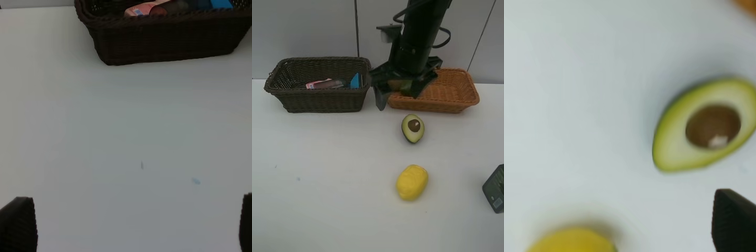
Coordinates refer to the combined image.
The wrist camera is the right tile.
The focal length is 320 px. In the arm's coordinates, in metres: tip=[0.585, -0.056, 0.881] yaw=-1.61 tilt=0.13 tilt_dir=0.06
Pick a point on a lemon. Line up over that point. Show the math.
Lemon: at (571, 240)
Going straight down, the gripper lands at: (596, 117)
Offset right in the image ≈ -0.022 m
Offset up in the image ≈ -0.100 m
Image right, in the arm's axes = (cos(yaw), sin(yaw)) = (cos(-1.61), sin(-1.61)) = (-0.039, -0.999)
Image up, in the arm's axes = (-sin(yaw), cos(yaw)) = (0.999, -0.039)
Move = offset right × image right + offset up × image up = -0.022 × (-0.039, -0.999) + (-0.100) × (0.999, -0.039) = (-0.099, 0.026) m
New position = tip + move = (0.585, -0.056) + (-0.099, 0.026) = (0.486, -0.030) m
Length of the move = √((-0.099)² + 0.026²) = 0.102 m
Lined up already (within 0.02 m)? 0.102 ≥ 0.02, so no
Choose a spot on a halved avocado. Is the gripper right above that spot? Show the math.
Halved avocado: at (705, 125)
Going straight down, the gripper lands at: (596, 117)
Offset right in the image ≈ 0.076 m
Offset up in the image ≈ 0.003 m
Image right, in the arm's axes = (cos(yaw), sin(yaw)) = (cos(-1.61), sin(-1.61)) = (-0.039, -0.999)
Image up, in the arm's axes = (-sin(yaw), cos(yaw)) = (0.999, -0.039)
Move = offset right × image right + offset up × image up = 0.076 × (-0.039, -0.999) + 0.003 × (0.999, -0.039) = (0.000, -0.076) m
New position = tip + move = (0.585, -0.056) + (0.000, -0.076) = (0.585, -0.132) m
Length of the move = √(0.000² + (-0.076)²) = 0.076 m
Lined up (within 0.02 m)? 0.076 ≥ 0.02, so no
